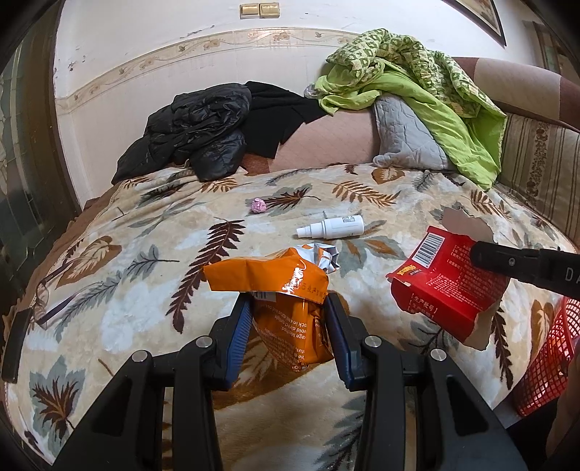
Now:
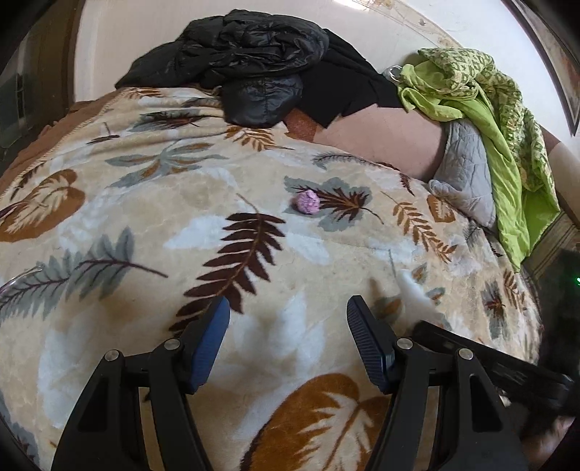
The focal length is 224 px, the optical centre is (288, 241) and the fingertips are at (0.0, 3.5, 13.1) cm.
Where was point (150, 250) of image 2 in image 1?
[167, 252]
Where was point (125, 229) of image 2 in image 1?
[152, 245]
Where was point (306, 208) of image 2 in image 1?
[257, 208]
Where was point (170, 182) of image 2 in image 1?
[171, 219]
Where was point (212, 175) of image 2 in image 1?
[196, 211]
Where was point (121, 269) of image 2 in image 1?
[153, 263]
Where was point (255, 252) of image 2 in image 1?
[227, 238]
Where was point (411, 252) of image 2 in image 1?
[348, 208]
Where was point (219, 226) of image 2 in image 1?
[205, 233]
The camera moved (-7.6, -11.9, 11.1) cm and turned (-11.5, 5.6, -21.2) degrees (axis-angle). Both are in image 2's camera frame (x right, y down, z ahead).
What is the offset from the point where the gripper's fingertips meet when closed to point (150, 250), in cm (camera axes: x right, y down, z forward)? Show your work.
In image 1: (167, 252)
Lens distortion: too large to triangulate
Depth ≈ 15.9 cm
Right of the camera ≈ -11.5 cm
Down from the camera ≈ 0.8 cm
From the fingertips = (right, down, depth) - fingertips = (-11.5, 0.8, 15.9) - (0.0, 3.5, 13.1) = (-11.5, -2.7, 2.8) cm
Is that point where the fingertips would close? no
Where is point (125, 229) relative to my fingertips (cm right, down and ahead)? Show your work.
In image 1: (152, 245)
Lens distortion: too large to triangulate
Depth ≈ 15.1 cm
Right of the camera ≈ -13.8 cm
Down from the camera ≈ -1.0 cm
From the fingertips = (right, down, depth) - fingertips = (-13.8, -1.0, 15.1) - (0.0, 3.5, 13.1) = (-13.8, -4.5, 2.0) cm
Is that point where the fingertips would close? no
